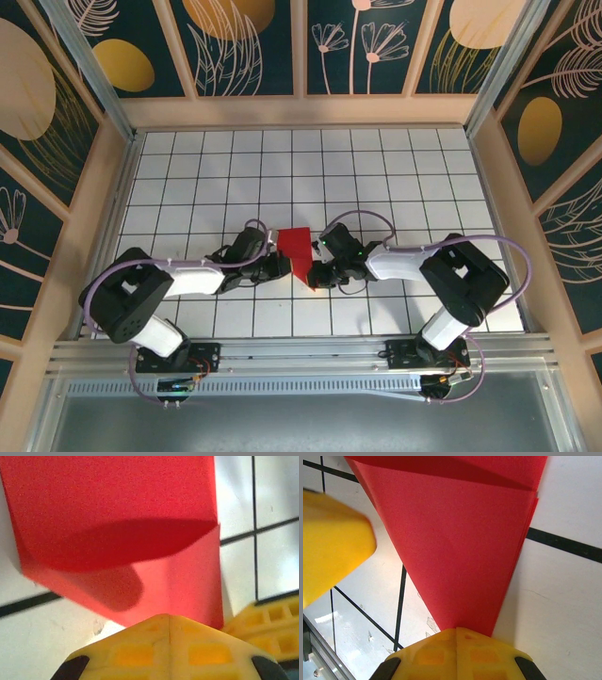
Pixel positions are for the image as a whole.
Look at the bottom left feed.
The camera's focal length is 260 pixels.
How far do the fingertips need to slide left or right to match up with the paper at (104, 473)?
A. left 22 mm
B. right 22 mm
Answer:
A
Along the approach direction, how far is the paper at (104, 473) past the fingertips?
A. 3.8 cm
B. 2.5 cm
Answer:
B
